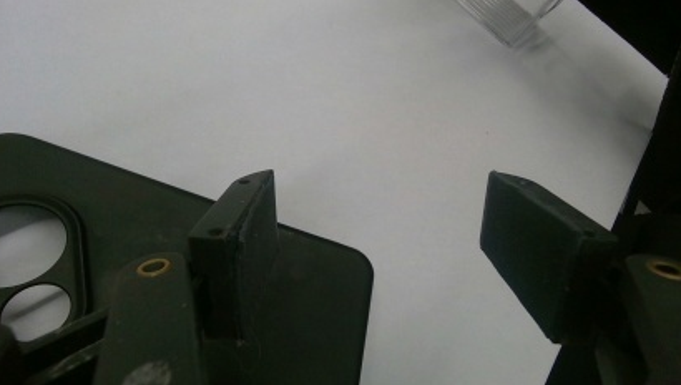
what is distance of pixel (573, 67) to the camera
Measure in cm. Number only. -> 37.5
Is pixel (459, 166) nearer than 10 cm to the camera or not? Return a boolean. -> False
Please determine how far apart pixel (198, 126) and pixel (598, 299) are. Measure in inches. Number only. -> 6.9
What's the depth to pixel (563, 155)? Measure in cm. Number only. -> 29.1
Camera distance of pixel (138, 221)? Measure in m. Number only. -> 0.141
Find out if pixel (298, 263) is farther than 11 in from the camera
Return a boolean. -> False
